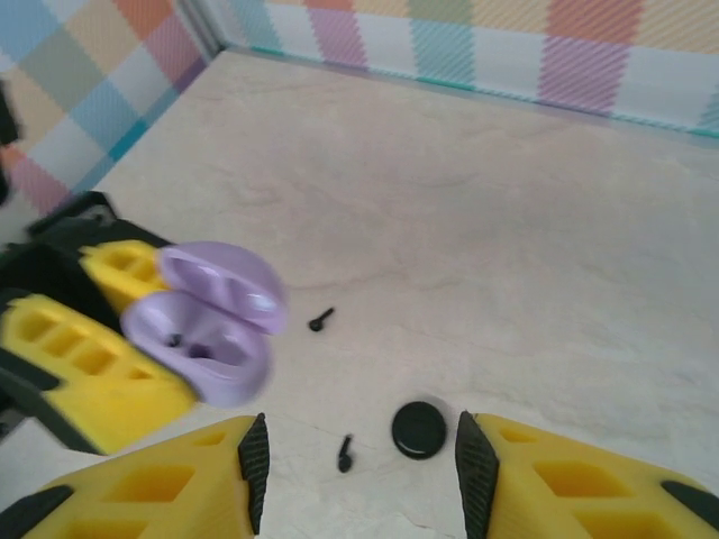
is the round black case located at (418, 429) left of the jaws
nope

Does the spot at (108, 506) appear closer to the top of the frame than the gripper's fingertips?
nope

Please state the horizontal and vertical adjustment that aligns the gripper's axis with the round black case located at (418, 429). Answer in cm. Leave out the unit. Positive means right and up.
[5.3, -21.9]

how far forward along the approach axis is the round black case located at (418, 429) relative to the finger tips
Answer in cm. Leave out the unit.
21.4

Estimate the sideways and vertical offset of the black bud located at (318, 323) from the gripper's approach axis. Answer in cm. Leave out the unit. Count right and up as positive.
[-4.1, -18.3]

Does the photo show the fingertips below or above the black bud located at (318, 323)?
below

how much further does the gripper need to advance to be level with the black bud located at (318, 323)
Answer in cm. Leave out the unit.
32.4

